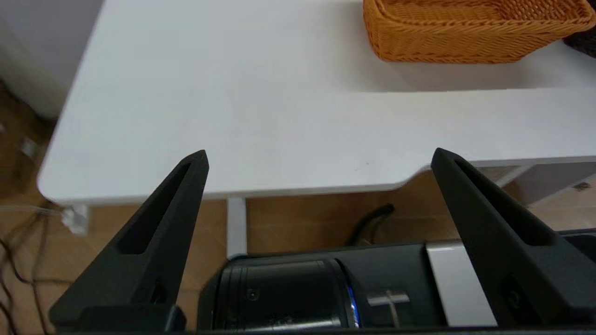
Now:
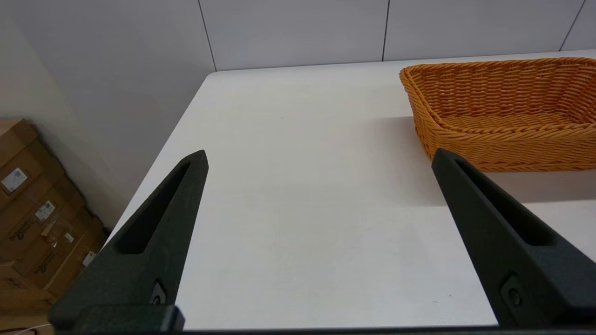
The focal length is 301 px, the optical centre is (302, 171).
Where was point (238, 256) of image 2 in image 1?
[195, 135]
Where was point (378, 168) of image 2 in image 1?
[324, 55]
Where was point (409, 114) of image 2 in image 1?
[359, 0]
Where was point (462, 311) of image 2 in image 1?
[378, 174]
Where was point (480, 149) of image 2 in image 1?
[415, 40]
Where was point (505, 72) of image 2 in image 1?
out of view
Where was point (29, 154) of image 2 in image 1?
out of view
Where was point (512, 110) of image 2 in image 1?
[455, 0]
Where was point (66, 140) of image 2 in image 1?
out of view
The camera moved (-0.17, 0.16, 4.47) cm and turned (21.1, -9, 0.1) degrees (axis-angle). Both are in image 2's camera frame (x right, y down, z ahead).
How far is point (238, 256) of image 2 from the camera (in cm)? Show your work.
Match in image 1: (195, 135)
Lens distortion: small
Without the rotation = (195, 135) rotated by (-21.1, 9, -0.1) degrees = (244, 247)
Parallax in y = 247 - 256 = -9 px, too small to triangulate
Depth: about 32.7 cm
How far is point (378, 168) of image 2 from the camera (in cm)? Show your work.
Match in image 1: (324, 55)
Lens distortion: small
Without the rotation = (324, 55) rotated by (-21.1, 9, -0.1) degrees = (370, 170)
Parallax in x = 370 - 378 = -8 px, too small to triangulate
Depth: about 42.3 cm
